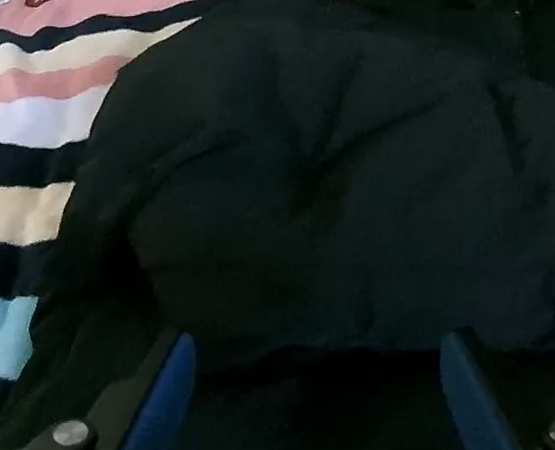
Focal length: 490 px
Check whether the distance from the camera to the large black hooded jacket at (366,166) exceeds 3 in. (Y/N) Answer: Y
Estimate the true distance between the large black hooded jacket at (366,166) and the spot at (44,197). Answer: Roughly 8.5 in
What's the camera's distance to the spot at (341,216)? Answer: Roughly 7.0 in
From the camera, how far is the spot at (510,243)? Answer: Roughly 6.8 in
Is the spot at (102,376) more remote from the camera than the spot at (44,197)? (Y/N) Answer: N
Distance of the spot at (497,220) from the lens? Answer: Roughly 6.9 in
